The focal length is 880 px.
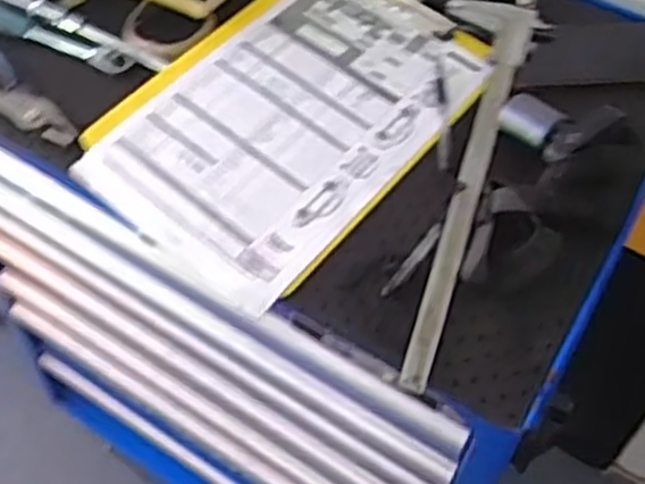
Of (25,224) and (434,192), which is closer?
(434,192)

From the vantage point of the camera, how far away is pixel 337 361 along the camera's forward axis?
2.346ft

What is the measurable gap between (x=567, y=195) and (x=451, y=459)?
9.12 inches

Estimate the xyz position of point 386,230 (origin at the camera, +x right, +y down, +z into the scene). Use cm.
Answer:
(5.1, -1.1, 71.7)

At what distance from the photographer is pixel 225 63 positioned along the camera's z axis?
0.792 meters

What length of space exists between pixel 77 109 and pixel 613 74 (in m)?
0.490

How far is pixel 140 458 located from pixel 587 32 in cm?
94.6

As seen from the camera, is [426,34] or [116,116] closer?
[116,116]

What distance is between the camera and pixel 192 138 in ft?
2.459

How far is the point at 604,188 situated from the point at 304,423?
0.382 metres

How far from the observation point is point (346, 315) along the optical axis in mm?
681

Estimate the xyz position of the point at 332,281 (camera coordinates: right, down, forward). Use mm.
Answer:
(7, 28, 691)

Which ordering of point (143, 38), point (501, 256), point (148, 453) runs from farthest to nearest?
point (148, 453) > point (143, 38) > point (501, 256)

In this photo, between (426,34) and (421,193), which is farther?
(426,34)

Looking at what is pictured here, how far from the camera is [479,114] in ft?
2.593

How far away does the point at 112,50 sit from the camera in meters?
0.802

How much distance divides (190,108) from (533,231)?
0.310 metres

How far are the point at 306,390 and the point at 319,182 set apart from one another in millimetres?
209

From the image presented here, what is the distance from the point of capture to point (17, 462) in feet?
4.999

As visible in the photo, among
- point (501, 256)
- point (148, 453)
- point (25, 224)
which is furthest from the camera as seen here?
point (148, 453)

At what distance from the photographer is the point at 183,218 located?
0.707 meters

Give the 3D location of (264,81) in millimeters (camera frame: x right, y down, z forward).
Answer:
(-54, -147, 787)

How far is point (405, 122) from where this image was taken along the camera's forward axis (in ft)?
2.548
